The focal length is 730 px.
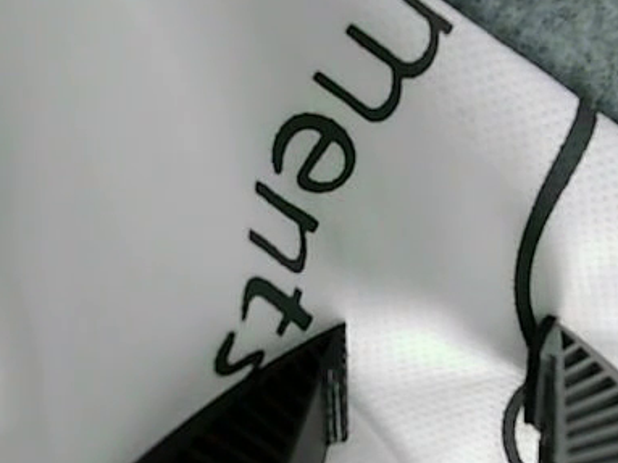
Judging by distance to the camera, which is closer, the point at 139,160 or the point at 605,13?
the point at 605,13

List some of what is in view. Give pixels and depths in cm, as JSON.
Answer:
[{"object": "printed fabric", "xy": [112, 97], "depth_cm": 13.2}]

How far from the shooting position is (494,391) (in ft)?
0.463

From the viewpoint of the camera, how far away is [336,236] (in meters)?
0.125

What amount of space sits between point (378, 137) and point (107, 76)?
0.048 metres

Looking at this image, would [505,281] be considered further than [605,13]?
Yes

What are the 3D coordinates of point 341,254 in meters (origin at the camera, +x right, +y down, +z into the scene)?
(0.006, 0.004, 0.127)

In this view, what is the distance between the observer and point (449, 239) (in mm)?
135

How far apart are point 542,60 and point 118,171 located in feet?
0.247

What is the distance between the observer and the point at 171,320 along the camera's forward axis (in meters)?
0.138

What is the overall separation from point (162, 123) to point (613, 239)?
8.1 centimetres

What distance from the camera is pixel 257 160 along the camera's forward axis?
0.134 m

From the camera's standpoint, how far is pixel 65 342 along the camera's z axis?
139 mm

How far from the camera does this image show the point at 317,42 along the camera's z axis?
0.126 m

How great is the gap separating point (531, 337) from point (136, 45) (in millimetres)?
90

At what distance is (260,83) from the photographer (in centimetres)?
13.2

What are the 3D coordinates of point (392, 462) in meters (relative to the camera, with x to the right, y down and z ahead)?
(0.017, 0.046, 0.144)

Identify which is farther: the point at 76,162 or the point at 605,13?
the point at 76,162
